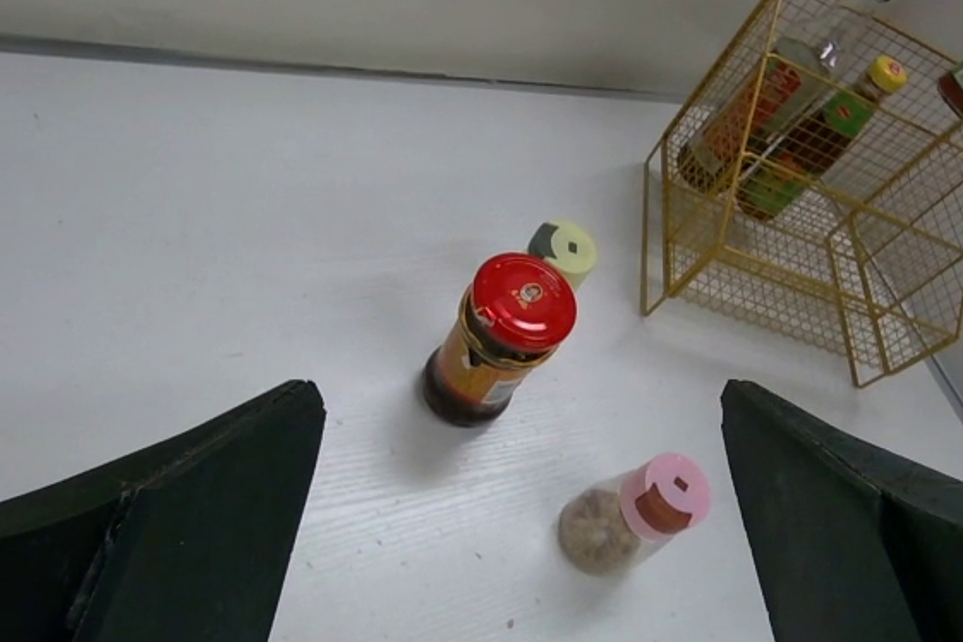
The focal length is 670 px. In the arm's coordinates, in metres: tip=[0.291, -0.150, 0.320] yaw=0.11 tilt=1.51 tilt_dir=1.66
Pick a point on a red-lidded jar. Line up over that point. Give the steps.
Red-lidded jar: pixel (517, 309)
Spot straight below the gripper: (330, 639)
Offset right in the image: about 0.059 m
Offset up in the image: about 0.157 m
Image right, in the arm's axes = (cos(yaw), sin(yaw)) = (cos(0.11), sin(0.11)) = (0.994, 0.110)
Image up, in the arm's axes = (-sin(yaw), cos(yaw)) = (-0.110, 0.994)
Move = offset right * image right + offset up * image up = 0.059 * (0.994, 0.110) + 0.157 * (-0.110, 0.994) = (0.041, 0.163) m
Goal = tip + move = (0.291, -0.150) + (0.041, 0.163) = (0.332, 0.013) m
Distance to move = sqrt(0.041^2 + 0.163^2) = 0.168 m
Already lined up (within 0.02 m)? 0.168 >= 0.02, so no
